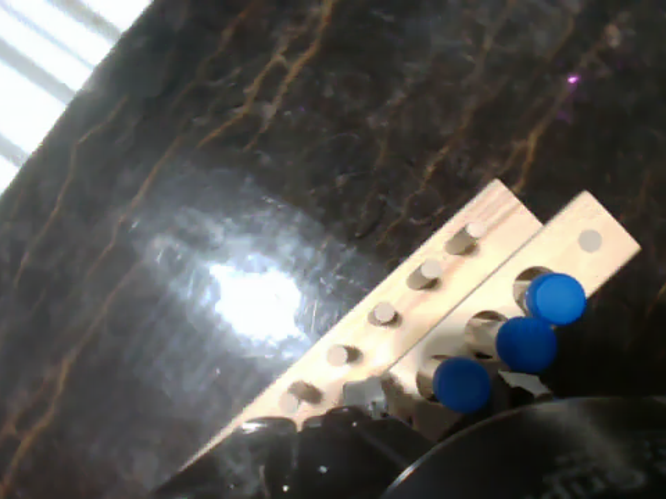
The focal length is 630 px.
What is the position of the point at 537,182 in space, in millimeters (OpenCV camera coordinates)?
(111, -36, 342)

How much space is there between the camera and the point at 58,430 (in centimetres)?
33.9

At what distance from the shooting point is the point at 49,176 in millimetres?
353

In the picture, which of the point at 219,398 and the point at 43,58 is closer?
the point at 219,398

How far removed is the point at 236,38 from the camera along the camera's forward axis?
1.172 ft

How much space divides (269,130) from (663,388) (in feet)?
0.825

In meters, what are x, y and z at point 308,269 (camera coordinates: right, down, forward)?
(-0.013, 0.011, 0.342)

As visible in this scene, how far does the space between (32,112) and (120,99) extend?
5.0cm

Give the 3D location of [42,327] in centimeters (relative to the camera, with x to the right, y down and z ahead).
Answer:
(-15.9, 4.3, 34.5)

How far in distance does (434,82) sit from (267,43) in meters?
0.097

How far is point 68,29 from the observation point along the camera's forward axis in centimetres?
36.1

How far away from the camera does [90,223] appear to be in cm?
34.9

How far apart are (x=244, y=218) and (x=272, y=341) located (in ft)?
0.228

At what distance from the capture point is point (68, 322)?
0.345 meters

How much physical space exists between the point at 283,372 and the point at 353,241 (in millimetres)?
80

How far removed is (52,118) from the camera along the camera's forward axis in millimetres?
356

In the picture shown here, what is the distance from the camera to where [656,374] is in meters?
0.331

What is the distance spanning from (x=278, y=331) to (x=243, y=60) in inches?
6.06

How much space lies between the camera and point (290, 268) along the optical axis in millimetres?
343
